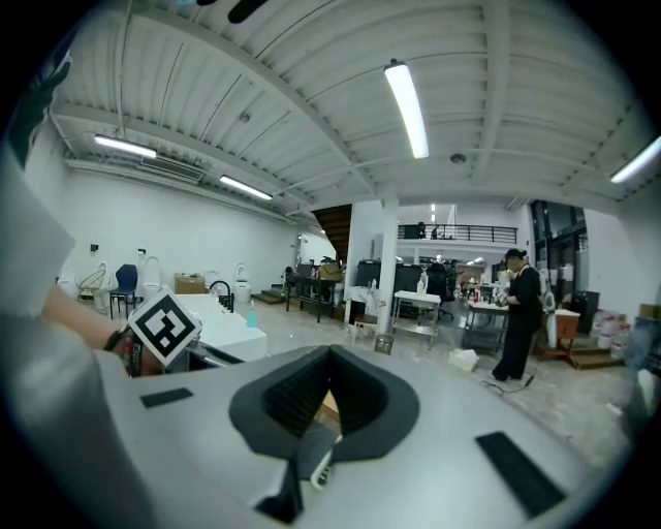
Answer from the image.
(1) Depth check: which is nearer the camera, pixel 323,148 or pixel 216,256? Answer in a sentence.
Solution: The closer one is pixel 323,148.
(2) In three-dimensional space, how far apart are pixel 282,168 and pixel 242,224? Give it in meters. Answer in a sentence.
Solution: The distance is about 2.17m.
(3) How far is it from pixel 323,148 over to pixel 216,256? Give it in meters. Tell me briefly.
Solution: About 3.58m.
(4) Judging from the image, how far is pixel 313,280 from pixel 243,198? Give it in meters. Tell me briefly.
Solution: About 2.89m.
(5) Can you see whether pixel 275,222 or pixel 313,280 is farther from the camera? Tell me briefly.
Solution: pixel 275,222
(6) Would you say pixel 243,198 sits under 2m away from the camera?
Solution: no
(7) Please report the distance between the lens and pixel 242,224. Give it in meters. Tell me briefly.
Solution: Maybe 3.95m.
